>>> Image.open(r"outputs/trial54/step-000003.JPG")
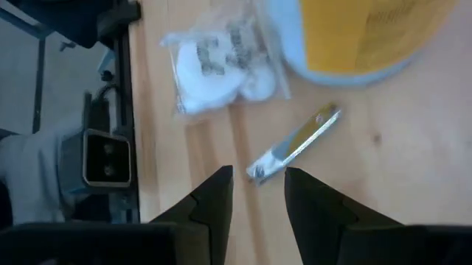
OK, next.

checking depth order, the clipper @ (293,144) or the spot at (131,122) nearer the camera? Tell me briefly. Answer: Closer: the clipper @ (293,144)
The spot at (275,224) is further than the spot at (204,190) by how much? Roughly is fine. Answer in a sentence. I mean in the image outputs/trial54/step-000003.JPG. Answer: My estimate is 92 mm.
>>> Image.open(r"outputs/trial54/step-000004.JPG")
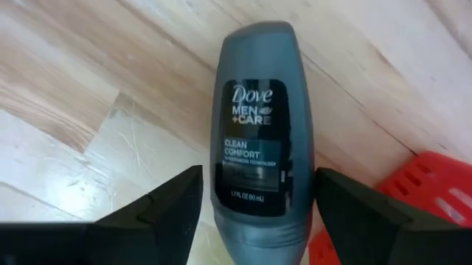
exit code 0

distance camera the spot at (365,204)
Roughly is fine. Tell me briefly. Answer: 70 mm or so.
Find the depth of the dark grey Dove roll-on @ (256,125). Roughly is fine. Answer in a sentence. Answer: That's 89 mm.
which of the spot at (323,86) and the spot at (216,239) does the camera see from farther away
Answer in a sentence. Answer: My answer is the spot at (216,239).
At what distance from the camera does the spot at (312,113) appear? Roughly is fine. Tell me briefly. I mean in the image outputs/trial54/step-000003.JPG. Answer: Looks like 179 mm.
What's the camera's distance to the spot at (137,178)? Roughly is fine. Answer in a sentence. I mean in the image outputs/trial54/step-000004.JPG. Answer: It's 135 mm away.
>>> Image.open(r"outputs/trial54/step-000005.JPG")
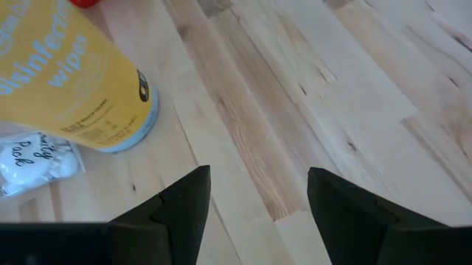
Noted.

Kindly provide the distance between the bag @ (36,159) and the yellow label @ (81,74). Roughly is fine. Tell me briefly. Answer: 154 mm or so.
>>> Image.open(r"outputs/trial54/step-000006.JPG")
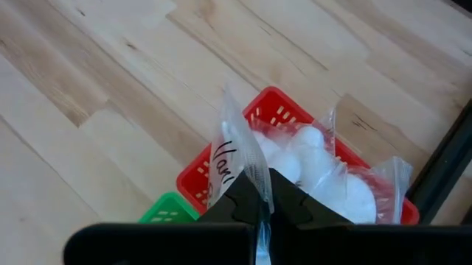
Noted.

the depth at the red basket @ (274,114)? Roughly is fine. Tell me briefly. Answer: Estimated at 202 mm.
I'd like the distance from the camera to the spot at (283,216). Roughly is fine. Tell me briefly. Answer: 68 mm from the camera.
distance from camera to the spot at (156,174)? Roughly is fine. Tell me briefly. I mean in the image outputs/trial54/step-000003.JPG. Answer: Maybe 214 mm.
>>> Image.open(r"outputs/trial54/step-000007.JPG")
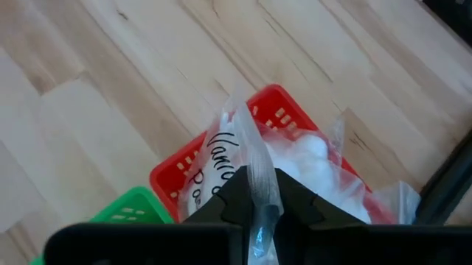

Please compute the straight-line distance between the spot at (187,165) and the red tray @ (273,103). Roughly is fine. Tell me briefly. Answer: Straight line: 76 mm.
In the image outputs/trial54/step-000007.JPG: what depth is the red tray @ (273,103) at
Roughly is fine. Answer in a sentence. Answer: The red tray @ (273,103) sits about 177 mm away.
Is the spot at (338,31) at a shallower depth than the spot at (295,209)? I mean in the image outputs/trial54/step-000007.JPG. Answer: no
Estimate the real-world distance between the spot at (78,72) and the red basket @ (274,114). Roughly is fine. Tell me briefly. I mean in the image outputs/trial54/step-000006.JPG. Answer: approx 220 mm
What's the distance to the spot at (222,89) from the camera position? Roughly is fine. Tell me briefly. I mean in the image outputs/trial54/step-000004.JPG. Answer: Roughly 96 mm from the viewpoint.
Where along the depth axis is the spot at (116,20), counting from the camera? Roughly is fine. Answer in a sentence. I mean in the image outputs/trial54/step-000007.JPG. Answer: I'd estimate 235 mm.
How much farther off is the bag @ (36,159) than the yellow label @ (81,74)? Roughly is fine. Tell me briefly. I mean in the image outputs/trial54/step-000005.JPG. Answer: Around 85 mm, I think.
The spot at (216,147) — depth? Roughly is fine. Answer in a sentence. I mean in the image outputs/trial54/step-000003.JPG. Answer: I'd estimate 199 mm.
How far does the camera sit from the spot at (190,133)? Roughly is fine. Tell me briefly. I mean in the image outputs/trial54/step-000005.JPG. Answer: About 271 mm.
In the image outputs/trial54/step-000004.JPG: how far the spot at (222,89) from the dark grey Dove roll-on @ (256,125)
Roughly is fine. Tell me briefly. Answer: Close to 21 mm.
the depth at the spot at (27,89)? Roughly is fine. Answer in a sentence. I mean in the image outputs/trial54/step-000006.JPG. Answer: It's 256 mm away.
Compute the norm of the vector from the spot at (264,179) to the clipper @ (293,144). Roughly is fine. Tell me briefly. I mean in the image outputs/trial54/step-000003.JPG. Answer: About 34 mm.
